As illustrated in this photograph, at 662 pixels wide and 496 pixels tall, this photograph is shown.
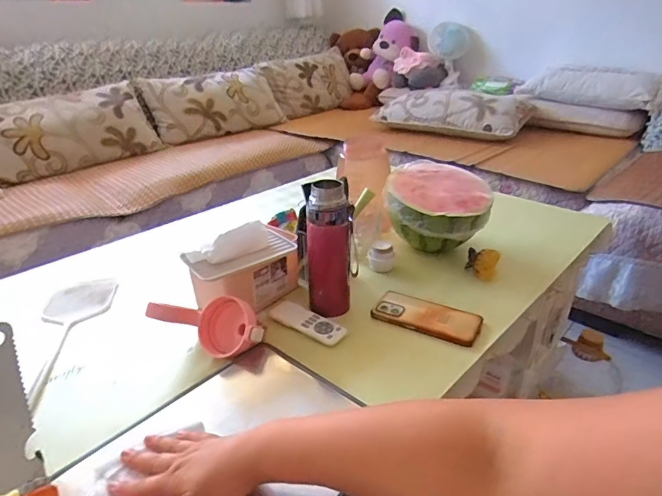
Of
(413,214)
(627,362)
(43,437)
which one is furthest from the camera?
(627,362)

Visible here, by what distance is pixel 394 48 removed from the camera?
2469 mm

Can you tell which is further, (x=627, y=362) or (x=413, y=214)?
(x=627, y=362)

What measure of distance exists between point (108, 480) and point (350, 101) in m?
2.381

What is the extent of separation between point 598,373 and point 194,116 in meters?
1.752

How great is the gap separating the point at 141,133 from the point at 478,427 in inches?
70.90

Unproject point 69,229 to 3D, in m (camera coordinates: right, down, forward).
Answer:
(-0.760, -0.053, 1.288)

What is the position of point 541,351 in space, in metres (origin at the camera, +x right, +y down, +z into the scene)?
(0.489, 0.240, 1.029)

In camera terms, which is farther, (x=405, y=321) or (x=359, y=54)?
(x=359, y=54)

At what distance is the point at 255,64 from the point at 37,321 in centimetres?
187.3

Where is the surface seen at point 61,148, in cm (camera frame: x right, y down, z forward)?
(-96.5, -35.7, 159.1)

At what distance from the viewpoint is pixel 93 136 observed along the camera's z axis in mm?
1689

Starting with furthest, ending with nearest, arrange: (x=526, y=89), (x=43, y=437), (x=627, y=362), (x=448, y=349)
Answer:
(x=526, y=89)
(x=627, y=362)
(x=448, y=349)
(x=43, y=437)

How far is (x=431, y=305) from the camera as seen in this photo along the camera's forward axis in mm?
708

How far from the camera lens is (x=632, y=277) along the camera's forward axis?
1200mm

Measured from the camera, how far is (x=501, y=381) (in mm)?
969

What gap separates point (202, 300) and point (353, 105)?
205.0 centimetres

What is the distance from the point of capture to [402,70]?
2313 millimetres

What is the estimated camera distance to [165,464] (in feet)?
1.483

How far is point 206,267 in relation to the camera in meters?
0.669

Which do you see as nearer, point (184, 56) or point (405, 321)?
point (405, 321)

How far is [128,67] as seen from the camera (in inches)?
77.80

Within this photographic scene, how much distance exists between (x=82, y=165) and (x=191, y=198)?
0.472m
